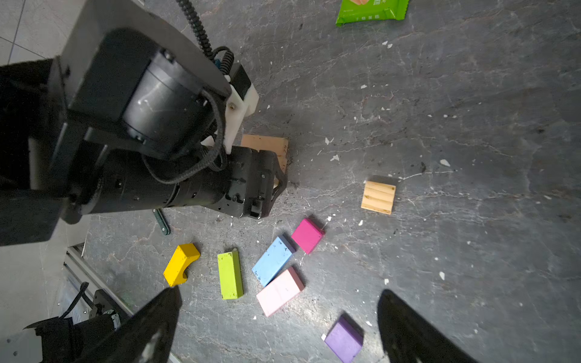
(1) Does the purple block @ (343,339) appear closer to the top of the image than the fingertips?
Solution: no
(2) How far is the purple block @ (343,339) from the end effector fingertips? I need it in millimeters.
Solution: 177 millimeters
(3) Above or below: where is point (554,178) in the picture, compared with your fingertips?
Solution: above
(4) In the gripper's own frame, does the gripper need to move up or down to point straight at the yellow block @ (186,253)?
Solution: down
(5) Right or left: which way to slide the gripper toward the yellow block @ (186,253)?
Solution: left
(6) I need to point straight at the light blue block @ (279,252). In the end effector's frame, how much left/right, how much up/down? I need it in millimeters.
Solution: 3 millimeters right, then 108 millimeters down
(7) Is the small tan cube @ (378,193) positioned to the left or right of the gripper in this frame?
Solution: right
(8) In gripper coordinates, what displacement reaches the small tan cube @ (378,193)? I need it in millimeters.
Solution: 111 millimeters right, then 22 millimeters down, then 128 millimeters forward
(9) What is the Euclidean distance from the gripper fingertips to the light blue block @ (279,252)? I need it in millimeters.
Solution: 172 millimeters
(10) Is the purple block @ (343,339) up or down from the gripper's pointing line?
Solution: down
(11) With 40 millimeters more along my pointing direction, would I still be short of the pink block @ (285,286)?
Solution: yes
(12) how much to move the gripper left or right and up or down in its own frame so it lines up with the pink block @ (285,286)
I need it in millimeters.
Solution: 11 millimeters right, then 136 millimeters down
